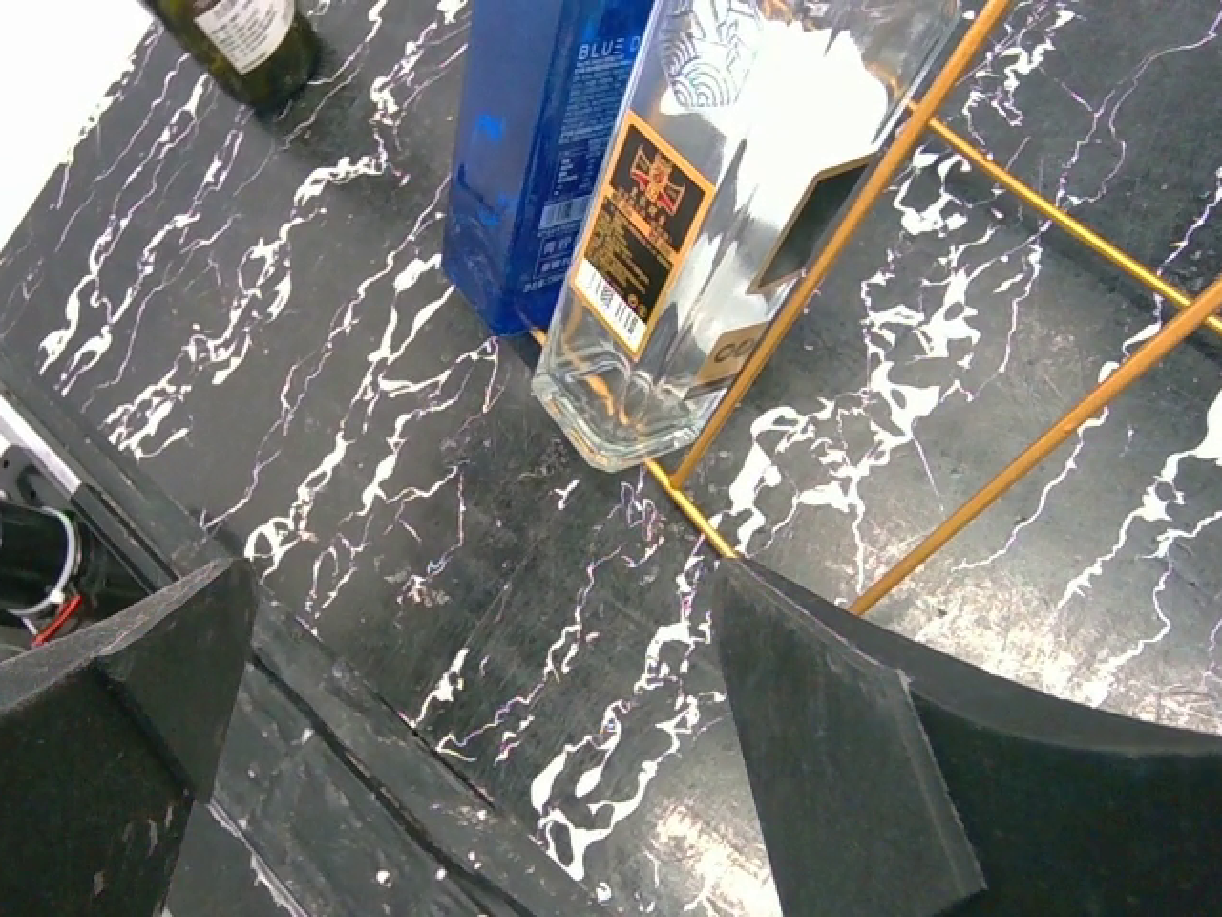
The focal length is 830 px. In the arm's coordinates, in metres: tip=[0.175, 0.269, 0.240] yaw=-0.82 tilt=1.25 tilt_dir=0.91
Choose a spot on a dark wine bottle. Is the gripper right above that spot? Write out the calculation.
Dark wine bottle: at (245, 37)
Where the gripper would land: (696, 672)
Error right in the image ≈ -0.212 m
Error up in the image ≈ 0.362 m
Image right, in the arm's axes = (cos(yaw), sin(yaw)) = (cos(-0.82), sin(-0.82)) = (0.682, -0.731)
Image up, in the arm's axes = (-sin(yaw), cos(yaw)) = (0.731, 0.682)
Move = error right × image right + error up × image up = -0.212 × (0.682, -0.731) + 0.362 × (0.731, 0.682) = (0.120, 0.402) m
Goal = tip + move = (0.175, 0.269) + (0.120, 0.402) = (0.295, 0.671) m
Distance to move = √(0.120² + 0.402²) = 0.420 m
Lined up (within 0.02 m)? 0.420 ≥ 0.02, so no
